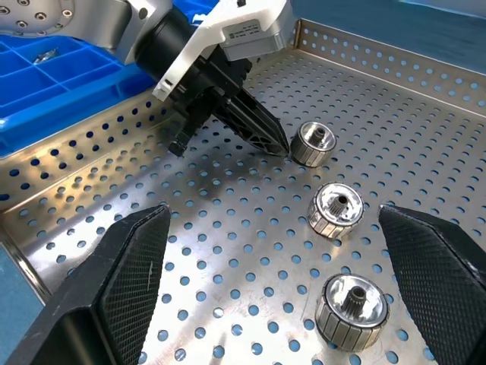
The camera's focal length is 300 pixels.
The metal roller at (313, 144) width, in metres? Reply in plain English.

Edge to edge, the metal roller at (313, 144) spans 0.035 m.

